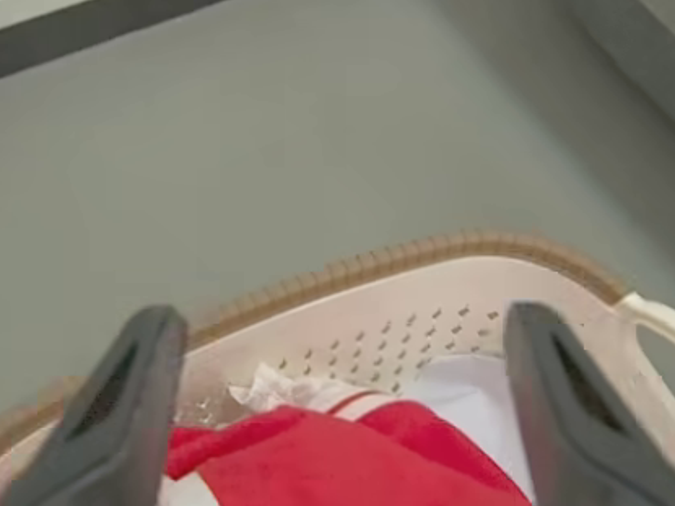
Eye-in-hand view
10 cm — is point 592,430 closer than that to the camera? Answer yes or no.
Yes
I want to know how far point 2,329 is from point 428,254. Measure in cm.
26.9
What distance separates point 2,329 from the camera, in cm?
46.1
depth from camera for point 389,155
Measure in cm.
55.8
What is the distance between point 592,430 and point 192,171, measured point to point, in cm?
47.3
how far away is point 122,226 from point 389,155
Measure in cm.
18.8
Let me know the depth of point 231,17. Measure in cm.
61.2
